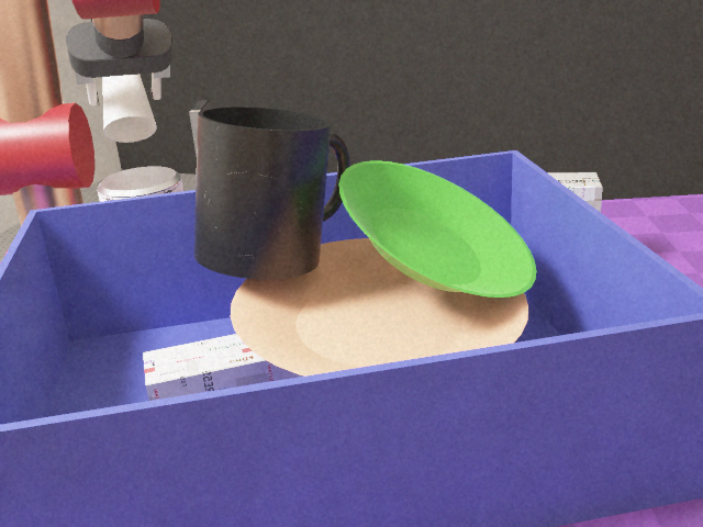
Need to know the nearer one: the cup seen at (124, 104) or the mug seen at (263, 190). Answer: The mug is closer to the camera.
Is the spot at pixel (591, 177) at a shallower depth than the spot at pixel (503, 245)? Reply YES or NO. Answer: NO
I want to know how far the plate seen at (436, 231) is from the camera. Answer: Depth: 570 mm.
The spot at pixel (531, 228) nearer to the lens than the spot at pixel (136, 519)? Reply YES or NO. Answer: NO
